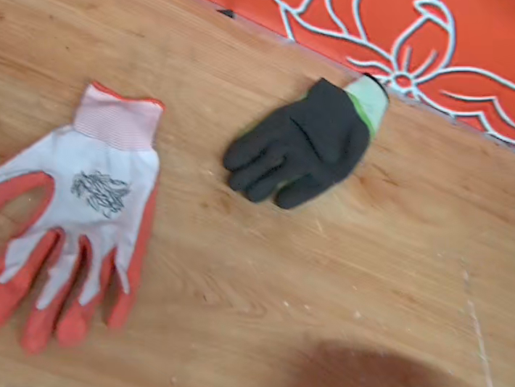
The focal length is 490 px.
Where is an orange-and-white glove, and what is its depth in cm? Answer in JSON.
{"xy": [93, 162], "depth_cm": 37.4}
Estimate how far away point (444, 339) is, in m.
0.416
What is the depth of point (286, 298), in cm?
38.6
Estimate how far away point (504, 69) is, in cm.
60.0
